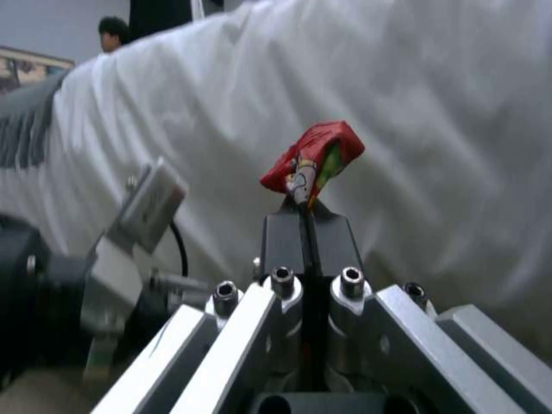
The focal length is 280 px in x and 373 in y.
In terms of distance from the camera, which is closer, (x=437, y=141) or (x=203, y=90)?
(x=437, y=141)

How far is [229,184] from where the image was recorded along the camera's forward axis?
11.36 inches

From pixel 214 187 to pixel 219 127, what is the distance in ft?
0.156

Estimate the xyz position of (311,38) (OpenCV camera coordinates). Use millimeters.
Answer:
(32, -116, 256)

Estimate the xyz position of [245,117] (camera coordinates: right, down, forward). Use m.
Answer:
(-0.032, -0.068, 0.280)

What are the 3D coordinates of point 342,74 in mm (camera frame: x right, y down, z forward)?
(55, -84, 236)

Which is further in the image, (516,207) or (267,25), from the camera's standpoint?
(267,25)

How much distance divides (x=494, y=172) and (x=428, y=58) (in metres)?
0.076

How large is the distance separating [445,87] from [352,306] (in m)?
0.169

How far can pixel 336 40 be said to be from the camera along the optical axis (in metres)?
0.243

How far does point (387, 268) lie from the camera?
218 mm

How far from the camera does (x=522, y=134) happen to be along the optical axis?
171 mm

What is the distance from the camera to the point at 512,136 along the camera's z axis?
17.4 cm

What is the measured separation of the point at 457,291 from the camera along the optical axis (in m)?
0.198

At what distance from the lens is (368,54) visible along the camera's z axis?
0.227m

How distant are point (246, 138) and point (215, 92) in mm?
61

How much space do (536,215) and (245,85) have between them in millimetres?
243

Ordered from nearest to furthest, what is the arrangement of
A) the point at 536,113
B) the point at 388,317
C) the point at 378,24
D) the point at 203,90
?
the point at 388,317, the point at 536,113, the point at 378,24, the point at 203,90

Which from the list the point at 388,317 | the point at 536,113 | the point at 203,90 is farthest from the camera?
the point at 203,90

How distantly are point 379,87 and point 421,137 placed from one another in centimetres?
4.4

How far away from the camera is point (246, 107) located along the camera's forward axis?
0.281 m

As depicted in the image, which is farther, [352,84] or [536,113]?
[352,84]

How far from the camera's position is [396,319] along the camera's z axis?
7.1cm
